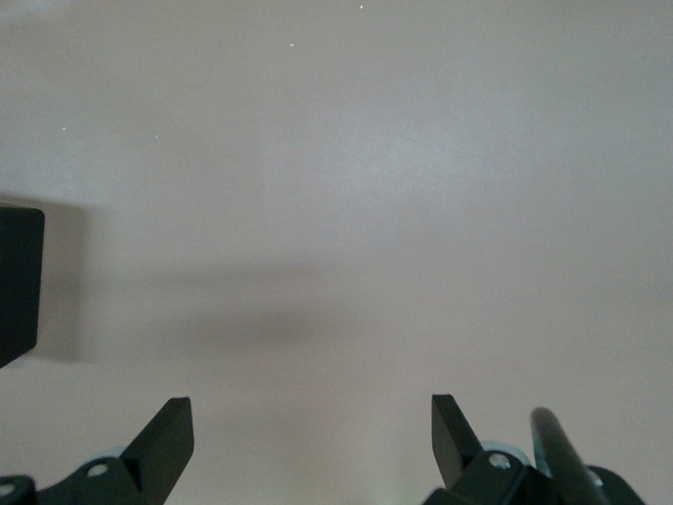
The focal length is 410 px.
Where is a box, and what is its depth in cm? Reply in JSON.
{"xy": [19, 279], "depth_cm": 58.1}
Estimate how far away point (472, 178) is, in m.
0.618
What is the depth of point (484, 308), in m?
0.642
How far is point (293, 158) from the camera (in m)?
0.614
